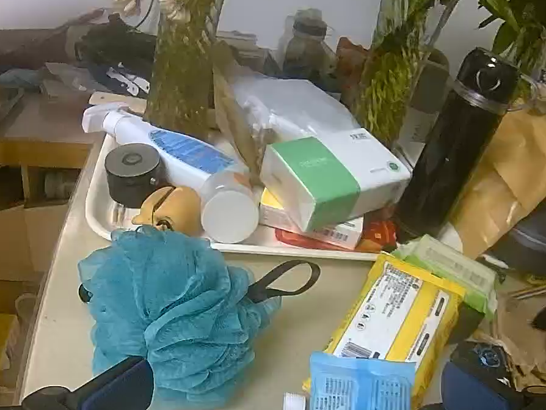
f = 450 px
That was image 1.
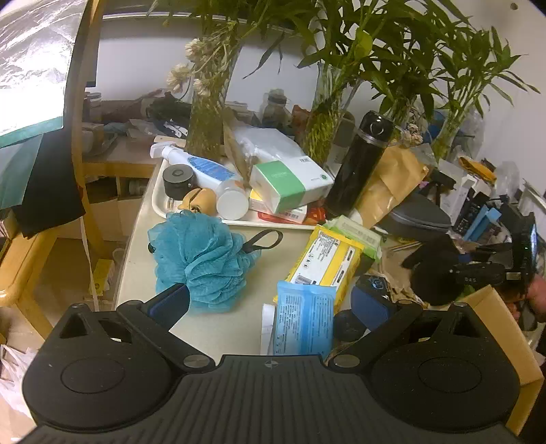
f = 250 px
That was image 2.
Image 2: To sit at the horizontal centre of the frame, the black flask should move left.
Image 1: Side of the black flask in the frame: right.
